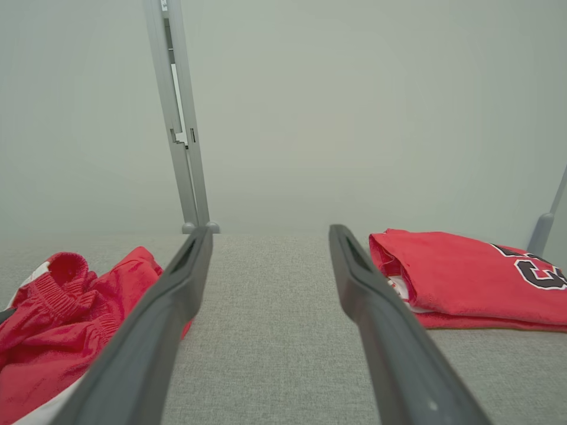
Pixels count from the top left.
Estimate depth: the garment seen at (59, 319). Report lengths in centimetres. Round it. 22 cm, roughly.
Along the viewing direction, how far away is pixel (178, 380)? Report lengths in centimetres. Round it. Maybe 24 cm.
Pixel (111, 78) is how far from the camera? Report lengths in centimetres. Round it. Looks like 66 cm.
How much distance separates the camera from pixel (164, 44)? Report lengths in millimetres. I'd estimate 642 mm.
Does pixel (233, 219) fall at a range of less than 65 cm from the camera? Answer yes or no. No
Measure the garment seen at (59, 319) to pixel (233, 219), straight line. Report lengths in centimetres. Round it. Close to 60 cm.
